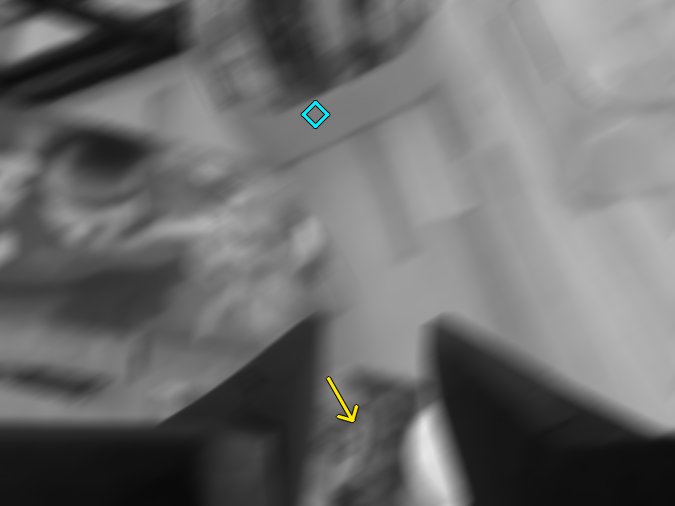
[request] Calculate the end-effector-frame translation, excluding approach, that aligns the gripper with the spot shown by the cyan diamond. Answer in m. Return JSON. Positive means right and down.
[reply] {"right_m": -0.032, "down_m": -0.032}
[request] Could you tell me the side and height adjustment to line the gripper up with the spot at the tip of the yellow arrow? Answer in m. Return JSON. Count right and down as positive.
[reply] {"right_m": -0.003, "down_m": 0.151}
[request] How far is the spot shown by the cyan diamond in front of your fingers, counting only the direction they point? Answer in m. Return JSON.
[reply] {"value_m": 0.301}
